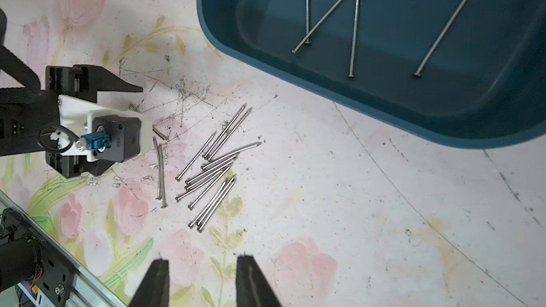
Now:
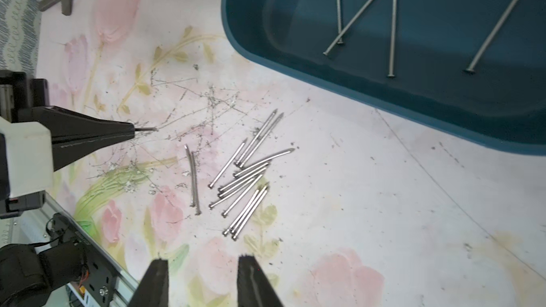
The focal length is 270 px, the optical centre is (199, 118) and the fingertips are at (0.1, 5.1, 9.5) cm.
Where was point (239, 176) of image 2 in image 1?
[207, 169]
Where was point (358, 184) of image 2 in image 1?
[318, 176]
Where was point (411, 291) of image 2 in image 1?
[360, 274]
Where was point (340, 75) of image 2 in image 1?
[306, 73]
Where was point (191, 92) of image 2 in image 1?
[162, 83]
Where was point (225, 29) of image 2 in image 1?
[200, 20]
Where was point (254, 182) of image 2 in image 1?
[222, 174]
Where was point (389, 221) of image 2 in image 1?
[344, 211]
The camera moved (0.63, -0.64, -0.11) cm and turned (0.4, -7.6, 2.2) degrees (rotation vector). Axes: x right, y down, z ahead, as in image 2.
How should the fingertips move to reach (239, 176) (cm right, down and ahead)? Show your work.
Same point in image 1: (207, 169)
Lens distortion: small
With the camera's turn undone = (207, 169) rotated by (-0.4, 7.6, -2.2) degrees = (245, 171)
Parallax in x = 245 - 239 = 6 px, too small to triangulate
Depth by eye: about 30.7 cm
Right of the camera: about 4.6 cm
Down from the camera: about 6.2 cm
Offset = (right, down, depth) - fingertips = (4.6, 6.2, 30.7) - (0.1, 5.1, 9.5) = (4.5, 1.1, 21.2) cm
If I closed now, would that point be between the fingertips? no
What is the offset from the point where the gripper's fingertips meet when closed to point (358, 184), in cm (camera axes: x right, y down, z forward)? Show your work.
Same point in image 1: (318, 176)
Lens distortion: small
With the camera's turn undone = (318, 176) rotated by (-0.4, 7.6, -2.2) degrees = (366, 177)
Parallax in x = 366 - 358 = 8 px, too small to triangulate
Depth by eye: about 23.8 cm
Right of the camera: about 14.0 cm
Down from the camera: about 5.4 cm
Offset = (right, down, depth) - fingertips = (14.0, 5.4, 23.8) - (0.1, 5.1, 9.5) = (13.9, 0.3, 14.3) cm
If I closed now, would that point be between the fingertips? no
